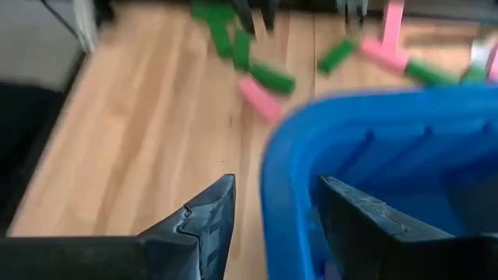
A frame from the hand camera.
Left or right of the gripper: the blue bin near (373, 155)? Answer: right
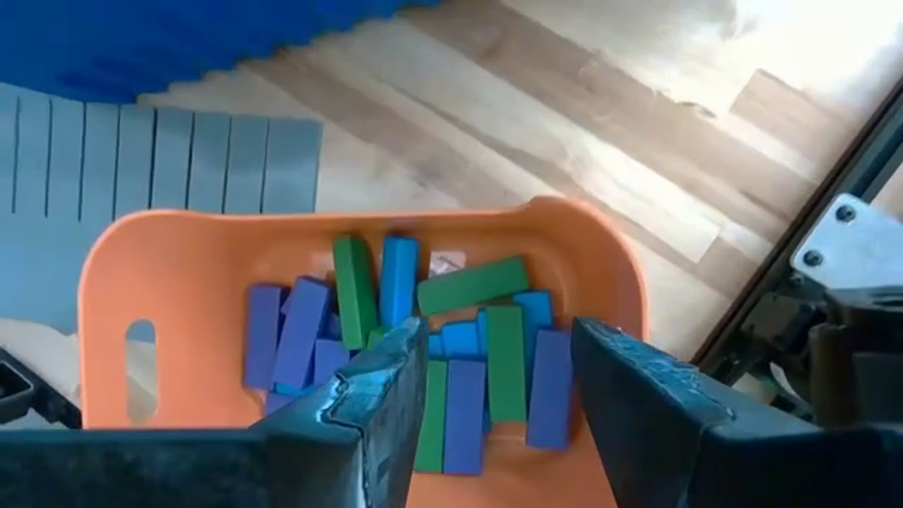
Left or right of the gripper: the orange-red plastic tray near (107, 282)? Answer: left
